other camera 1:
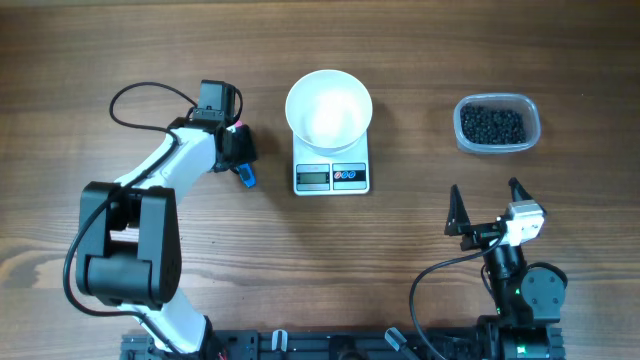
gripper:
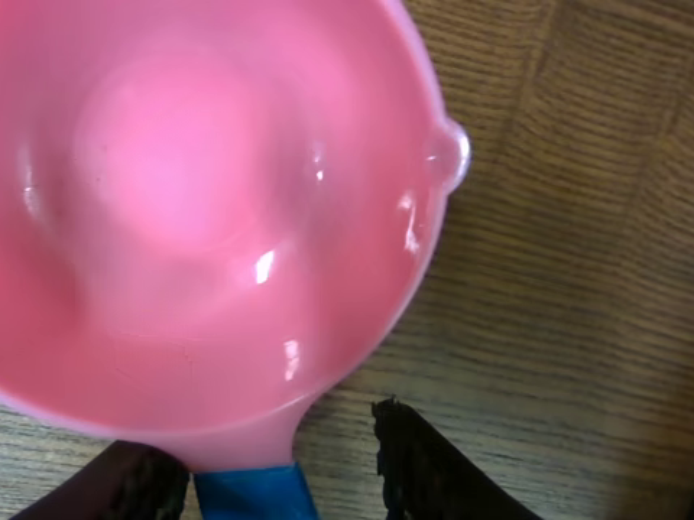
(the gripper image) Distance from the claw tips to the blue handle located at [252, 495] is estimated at 0.7 in.
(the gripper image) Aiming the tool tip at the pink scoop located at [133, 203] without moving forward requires 1.1 in left and 1.7 in up.
